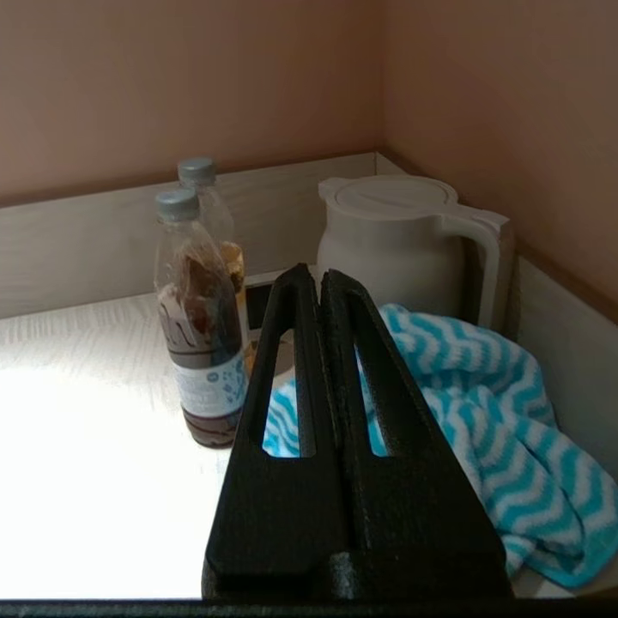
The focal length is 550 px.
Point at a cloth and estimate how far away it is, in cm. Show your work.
Location: (548, 494)
Edge pixels: (459, 320), (588, 580)
Span in pixels = √((588 - 459)² + (580 - 320)²) = 290 px
Physical span ≈ 19.1 cm
Depth = focal length · physical span / span in pixels = 550 · 19.1 / 290 = 36.2 cm
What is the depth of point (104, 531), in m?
0.445
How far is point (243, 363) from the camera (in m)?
0.487
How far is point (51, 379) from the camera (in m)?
0.626
